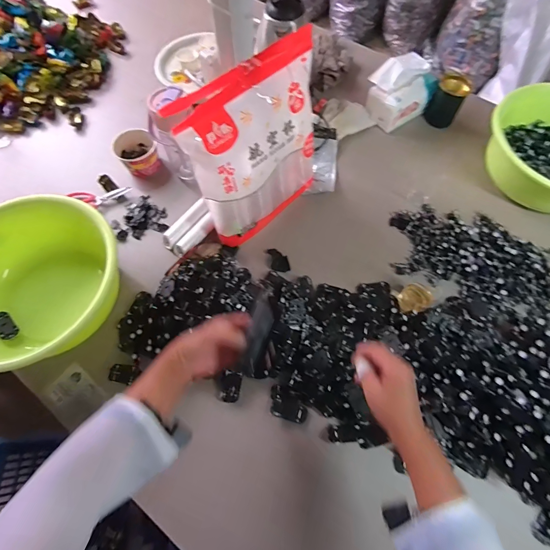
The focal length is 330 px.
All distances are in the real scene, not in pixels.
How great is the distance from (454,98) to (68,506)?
1053mm

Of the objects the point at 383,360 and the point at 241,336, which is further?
the point at 241,336

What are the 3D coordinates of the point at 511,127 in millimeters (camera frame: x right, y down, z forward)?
(588, -366, 817)

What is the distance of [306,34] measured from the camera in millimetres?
569

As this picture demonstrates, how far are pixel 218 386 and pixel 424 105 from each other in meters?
0.833

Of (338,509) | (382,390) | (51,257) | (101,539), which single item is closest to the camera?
(382,390)

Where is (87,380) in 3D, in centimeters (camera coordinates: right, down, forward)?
(-34.8, 19.6, 61.1)

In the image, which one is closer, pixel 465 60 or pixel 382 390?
pixel 382 390

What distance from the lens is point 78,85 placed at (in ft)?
2.912

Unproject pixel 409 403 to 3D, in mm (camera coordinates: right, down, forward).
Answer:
(162, 155, 396)

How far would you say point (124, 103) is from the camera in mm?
942

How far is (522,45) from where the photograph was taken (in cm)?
160.6

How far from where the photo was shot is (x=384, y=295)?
666 millimetres

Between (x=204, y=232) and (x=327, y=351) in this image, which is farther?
(x=204, y=232)

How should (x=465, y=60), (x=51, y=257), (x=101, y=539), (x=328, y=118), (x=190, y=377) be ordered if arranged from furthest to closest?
(x=465, y=60) > (x=101, y=539) > (x=328, y=118) > (x=51, y=257) > (x=190, y=377)

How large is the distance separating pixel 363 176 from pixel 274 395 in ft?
1.743

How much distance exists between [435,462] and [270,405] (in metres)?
0.285

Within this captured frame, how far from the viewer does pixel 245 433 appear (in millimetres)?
575

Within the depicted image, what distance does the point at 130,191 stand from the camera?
0.755 metres

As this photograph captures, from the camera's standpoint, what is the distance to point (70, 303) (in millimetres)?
679

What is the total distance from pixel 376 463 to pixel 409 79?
831 mm

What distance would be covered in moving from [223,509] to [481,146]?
97.9cm

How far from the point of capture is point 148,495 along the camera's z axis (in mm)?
519
